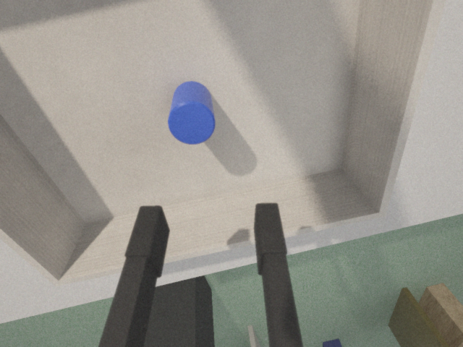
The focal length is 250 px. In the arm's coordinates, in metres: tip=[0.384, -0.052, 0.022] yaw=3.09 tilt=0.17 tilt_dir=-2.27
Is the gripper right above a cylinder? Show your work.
Cylinder: at (192, 113)
Going straight down, the gripper lands at: (204, 122)
Gap right in the image ≈ -0.005 m
Gap up in the image ≈ 0.025 m
Image right, in the arm's axes = (cos(yaw), sin(yaw)) = (cos(3.09), sin(3.09)) = (-0.999, 0.052)
Image up, in the arm's axes = (-sin(yaw), cos(yaw)) = (-0.052, -0.999)
Move = gap right × image right + gap up × image up = -0.005 × (-0.999, 0.052) + 0.025 × (-0.052, -0.999) = (0.004, -0.025) m
New position = tip + move = (0.384, -0.052) + (0.004, -0.025) = (0.388, -0.077) m
Length of the move = √(0.004² + (-0.025)²) = 0.025 m
Lined up (within 0.02 m)? 0.025 ≥ 0.02, so no
